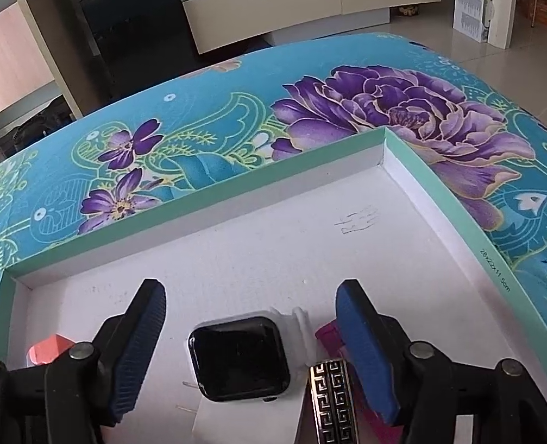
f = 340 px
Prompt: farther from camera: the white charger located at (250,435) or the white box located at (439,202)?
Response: The white box.

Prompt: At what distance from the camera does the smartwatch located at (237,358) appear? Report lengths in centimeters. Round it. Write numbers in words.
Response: Eleven centimetres.

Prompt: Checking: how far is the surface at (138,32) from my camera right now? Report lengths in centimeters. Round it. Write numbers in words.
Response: Ninety-six centimetres.

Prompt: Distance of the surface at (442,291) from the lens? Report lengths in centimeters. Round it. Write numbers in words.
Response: Sixteen centimetres.

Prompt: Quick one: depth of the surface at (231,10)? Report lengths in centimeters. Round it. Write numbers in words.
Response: One hundred four centimetres.

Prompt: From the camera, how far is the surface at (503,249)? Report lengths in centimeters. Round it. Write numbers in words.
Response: Sixteen centimetres.

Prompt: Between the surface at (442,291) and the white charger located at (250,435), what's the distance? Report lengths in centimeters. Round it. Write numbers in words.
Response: Twelve centimetres.

